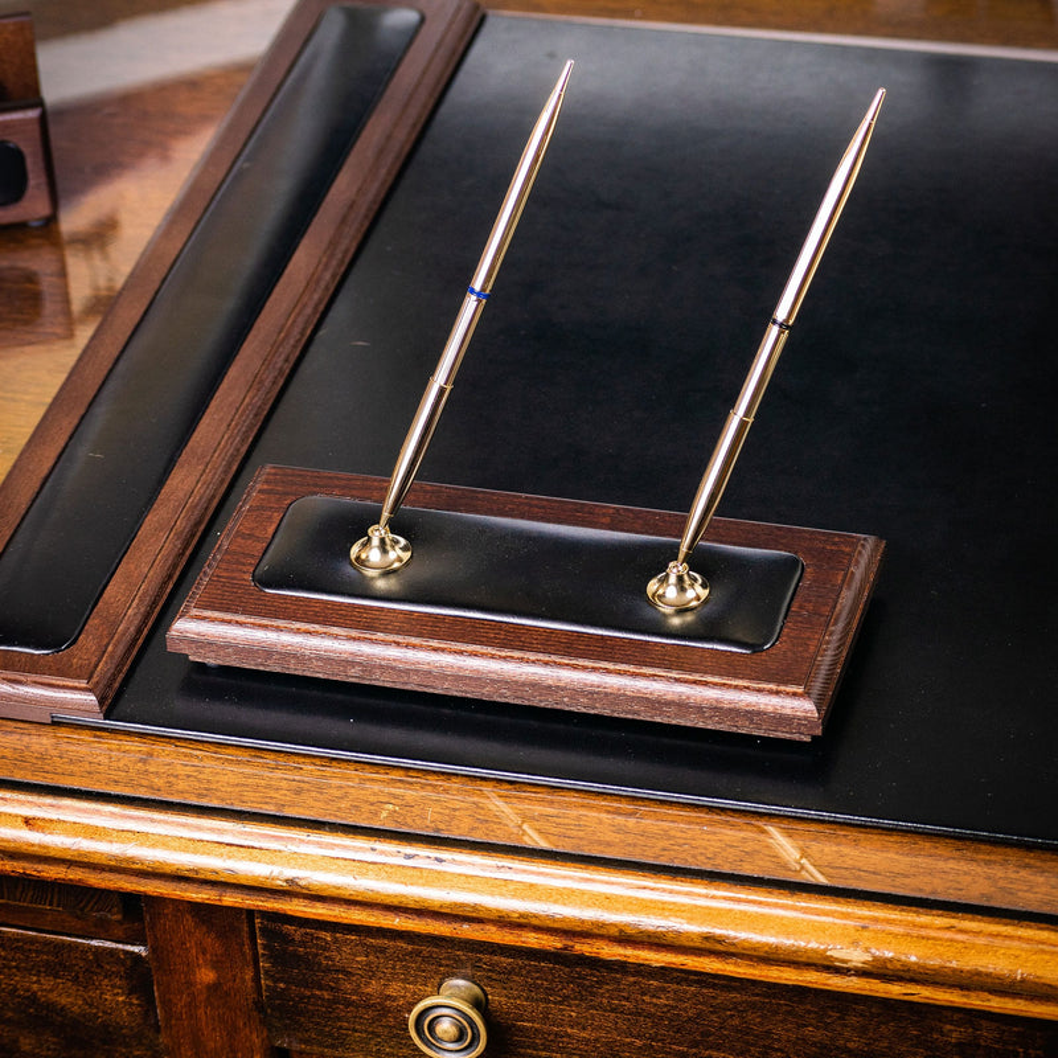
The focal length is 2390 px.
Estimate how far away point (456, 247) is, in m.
1.07
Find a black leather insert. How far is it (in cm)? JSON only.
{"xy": [532, 575], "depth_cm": 84.0}
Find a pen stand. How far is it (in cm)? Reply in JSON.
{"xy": [533, 605], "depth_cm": 82.8}
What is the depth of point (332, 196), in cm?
108.3
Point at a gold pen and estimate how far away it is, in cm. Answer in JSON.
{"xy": [758, 378], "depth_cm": 80.7}
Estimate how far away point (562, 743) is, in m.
0.81
